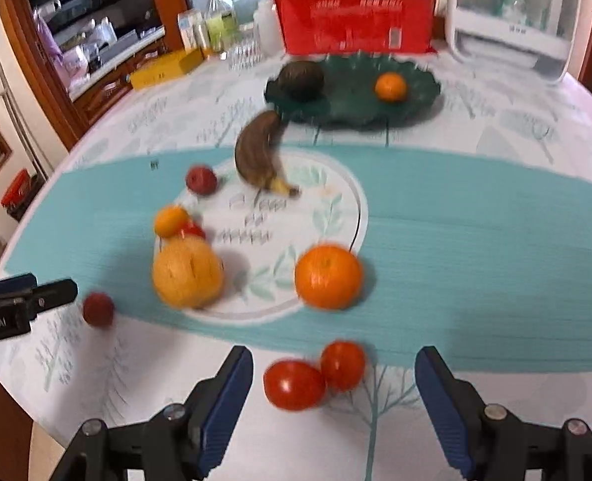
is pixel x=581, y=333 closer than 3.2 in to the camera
no

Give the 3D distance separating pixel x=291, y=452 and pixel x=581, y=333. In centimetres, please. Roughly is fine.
23 cm

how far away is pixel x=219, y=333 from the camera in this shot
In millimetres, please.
213 mm

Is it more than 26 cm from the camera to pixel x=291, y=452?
no

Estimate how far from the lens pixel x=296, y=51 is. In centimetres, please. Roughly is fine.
53 cm

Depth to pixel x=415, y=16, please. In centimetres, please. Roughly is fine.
41 cm

